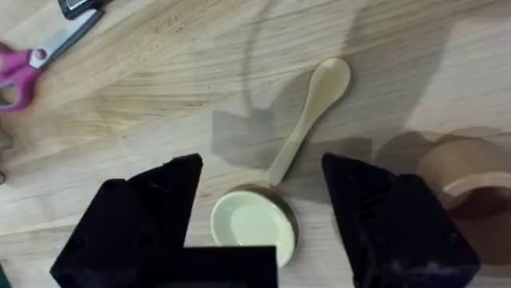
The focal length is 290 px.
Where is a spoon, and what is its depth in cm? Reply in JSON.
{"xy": [330, 78], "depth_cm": 20.5}
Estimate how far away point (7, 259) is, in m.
0.460
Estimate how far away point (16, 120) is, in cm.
35.1
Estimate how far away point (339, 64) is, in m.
0.200
